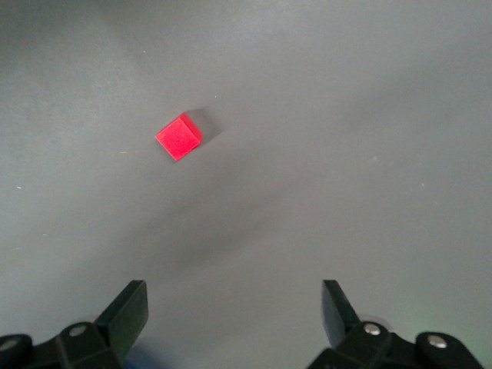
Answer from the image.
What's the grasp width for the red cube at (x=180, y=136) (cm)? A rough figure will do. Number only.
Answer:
4
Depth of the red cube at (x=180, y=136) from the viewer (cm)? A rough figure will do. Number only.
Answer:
33
